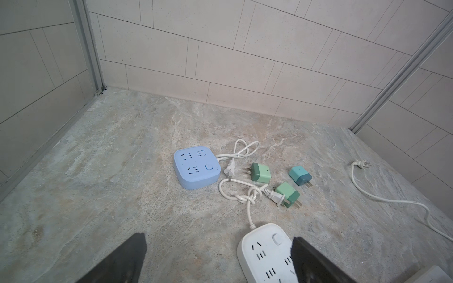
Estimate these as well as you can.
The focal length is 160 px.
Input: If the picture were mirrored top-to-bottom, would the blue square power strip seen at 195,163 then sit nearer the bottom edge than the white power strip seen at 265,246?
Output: yes
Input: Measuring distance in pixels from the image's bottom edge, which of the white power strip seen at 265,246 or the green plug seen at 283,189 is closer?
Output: the white power strip
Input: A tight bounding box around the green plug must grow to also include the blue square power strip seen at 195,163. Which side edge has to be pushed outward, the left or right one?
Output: left
